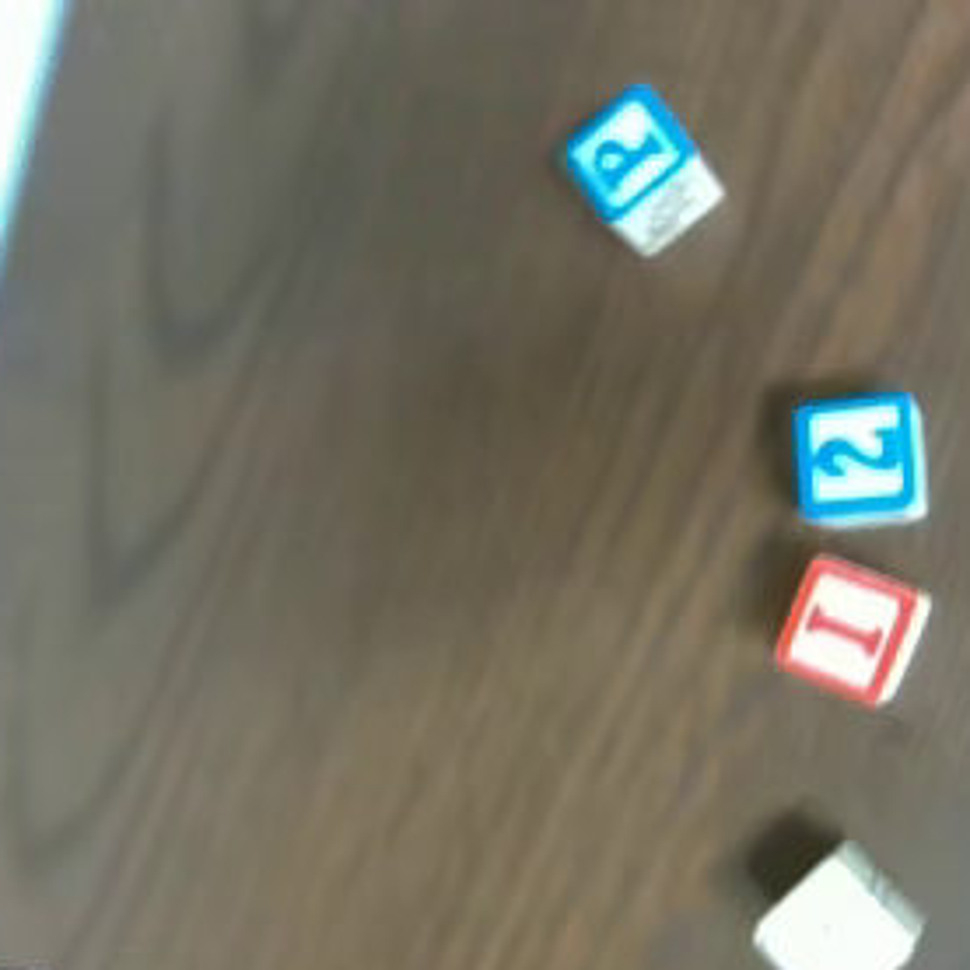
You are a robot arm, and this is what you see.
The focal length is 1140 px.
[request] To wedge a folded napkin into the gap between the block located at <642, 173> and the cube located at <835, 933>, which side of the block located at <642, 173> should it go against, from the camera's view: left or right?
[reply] right
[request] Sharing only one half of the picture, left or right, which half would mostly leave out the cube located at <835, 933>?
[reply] left
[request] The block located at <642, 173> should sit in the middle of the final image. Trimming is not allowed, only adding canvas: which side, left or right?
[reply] right
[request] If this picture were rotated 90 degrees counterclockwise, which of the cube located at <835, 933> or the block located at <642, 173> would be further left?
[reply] the block
